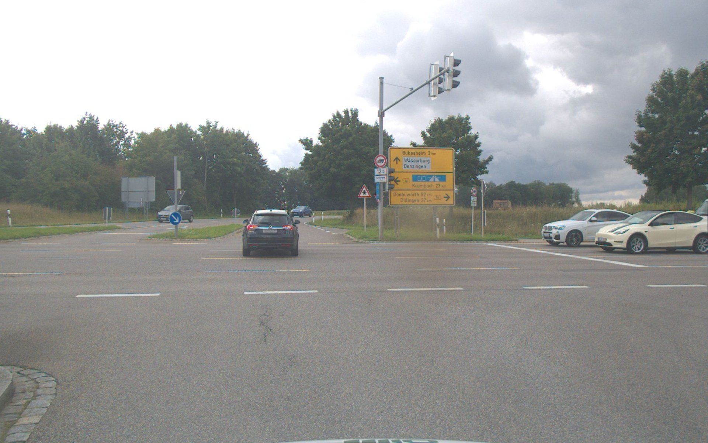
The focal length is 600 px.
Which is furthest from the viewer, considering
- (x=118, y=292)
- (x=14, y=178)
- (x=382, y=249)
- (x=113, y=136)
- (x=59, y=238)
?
(x=113, y=136)

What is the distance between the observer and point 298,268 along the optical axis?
50.7ft

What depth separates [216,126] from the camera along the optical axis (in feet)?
259

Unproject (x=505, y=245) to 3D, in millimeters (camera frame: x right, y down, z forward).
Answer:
(6121, 1108, 25124)

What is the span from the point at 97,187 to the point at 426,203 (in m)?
37.0

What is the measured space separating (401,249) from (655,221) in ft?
31.8

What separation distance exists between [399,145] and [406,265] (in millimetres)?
14025

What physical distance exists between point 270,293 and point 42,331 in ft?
13.9

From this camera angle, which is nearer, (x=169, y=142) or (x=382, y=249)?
(x=382, y=249)

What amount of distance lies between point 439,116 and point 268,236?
102ft

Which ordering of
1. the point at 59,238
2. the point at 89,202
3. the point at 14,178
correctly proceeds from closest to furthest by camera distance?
the point at 14,178
the point at 59,238
the point at 89,202

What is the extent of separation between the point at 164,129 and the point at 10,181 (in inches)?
3113

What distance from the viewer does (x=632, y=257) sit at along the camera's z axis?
64.4 ft

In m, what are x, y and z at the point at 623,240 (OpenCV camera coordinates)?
(9.98, 0.82, 22.52)

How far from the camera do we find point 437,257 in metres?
19.2

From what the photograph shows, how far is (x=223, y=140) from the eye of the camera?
78.8 meters

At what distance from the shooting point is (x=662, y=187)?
43637mm

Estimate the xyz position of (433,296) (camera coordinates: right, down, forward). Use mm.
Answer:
(1351, 1377, 10990)

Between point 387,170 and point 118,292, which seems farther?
point 387,170

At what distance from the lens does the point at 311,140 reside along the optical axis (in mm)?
61121

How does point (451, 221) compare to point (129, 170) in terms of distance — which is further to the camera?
point (129, 170)

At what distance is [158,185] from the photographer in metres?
69.2

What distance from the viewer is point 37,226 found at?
17.0 feet
